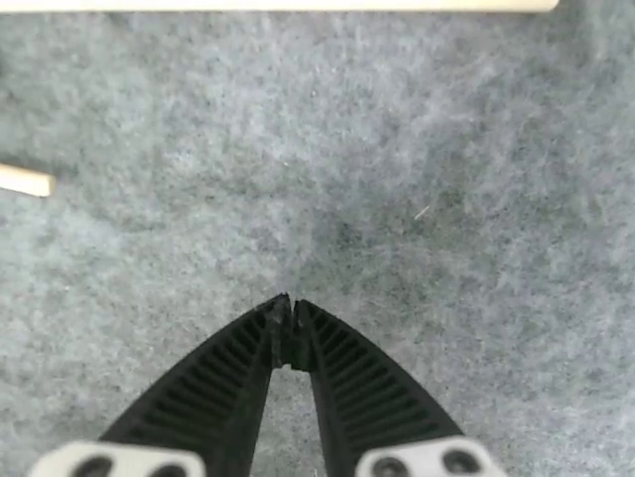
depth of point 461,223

Its depth is about 0.127 metres.

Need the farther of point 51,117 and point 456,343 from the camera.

Point 456,343 is farther.

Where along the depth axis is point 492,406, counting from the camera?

It's about 0.145 metres away.

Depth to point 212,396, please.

Roughly 0.090 metres.

